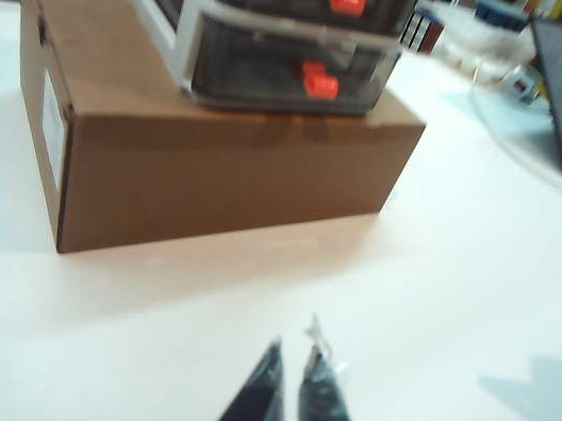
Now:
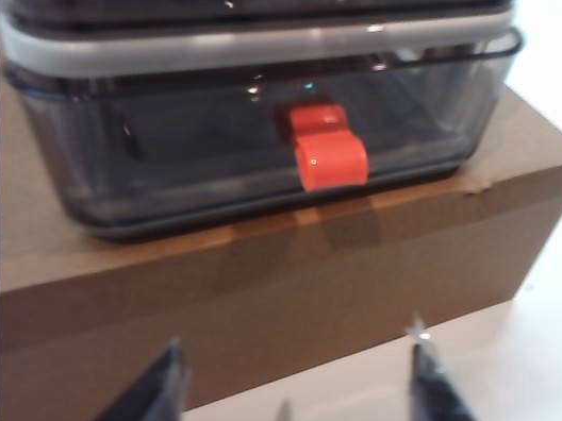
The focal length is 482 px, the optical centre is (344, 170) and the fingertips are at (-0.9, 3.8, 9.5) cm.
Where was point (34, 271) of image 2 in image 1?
[177, 111]
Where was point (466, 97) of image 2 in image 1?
[373, 77]
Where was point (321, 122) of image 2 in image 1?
[316, 69]
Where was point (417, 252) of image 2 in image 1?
[340, 157]
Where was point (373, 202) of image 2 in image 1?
[327, 119]
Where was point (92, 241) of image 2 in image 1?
[198, 106]
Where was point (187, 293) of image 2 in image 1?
[238, 145]
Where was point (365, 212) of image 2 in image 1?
[323, 123]
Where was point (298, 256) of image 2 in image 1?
[290, 138]
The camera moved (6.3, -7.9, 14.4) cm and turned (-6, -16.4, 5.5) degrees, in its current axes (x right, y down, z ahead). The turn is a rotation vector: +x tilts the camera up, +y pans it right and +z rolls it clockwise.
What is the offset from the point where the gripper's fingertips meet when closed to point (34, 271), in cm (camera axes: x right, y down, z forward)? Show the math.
Match in image 1: (177, 111)
Lens distortion: small
Corrected for the turn = (177, 111) rotated by (6, 16.4, -5.5) degrees = (313, 73)
Parallax in x = 313 - 34 = 279 px
Pixels from centre = 313 - 344 = -31 px
Depth = (focal length * move right - pixels from centre * move ahead) / parallax = (482 * 6.3 - (-31) * 14.4) / 279 = (3036.6 - (-446.4)) / 279 = 3483 / 279 = 12.5 cm
Right of the camera = (x - centre x) * depth / focal length = (34 - 344) * 12.5 / 482 = -8.0 cm
Down from the camera = (y - centre y) * depth / focal length = (271 - 170) * 12.5 / 482 = 2.6 cm
From the fingertips = (right, down, depth) - fingertips = (-8.0, 2.6, 12.5) - (-0.9, 3.8, 9.5) = (-7.1, -1.2, 3.0) cm
Between the fingers? no
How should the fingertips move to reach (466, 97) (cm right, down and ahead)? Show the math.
Match in image 1: (373, 77)
Lens distortion: small
Corrected for the turn = (373, 77) rotated by (6, 16.4, -5.5) degrees = (508, 6)
Parallax in y = 6 - 97 = -91 px
Pixels from centre = 6 - 170 = -164 px
Depth = (focal length * move down - pixels from centre * move ahead) / parallax = (482 * (-7.9) - (-164) * 14.4) / (-91) = (-3807.8 - (-2361.6)) / (-91) = -1446.2 / (-91) = 15.9 cm
Right of the camera = (x - centre x) * depth / focal length = (466 - 344) * 15.9 / 482 = 4.0 cm
Down from the camera = (y - centre y) * depth / focal length = (97 - 170) * 15.9 / 482 = -2.4 cm
From the fingertips = (right, down, depth) - fingertips = (4.0, -2.4, 15.9) - (-0.9, 3.8, 9.5) = (4.9, -6.2, 6.4) cm
Between the fingers? no
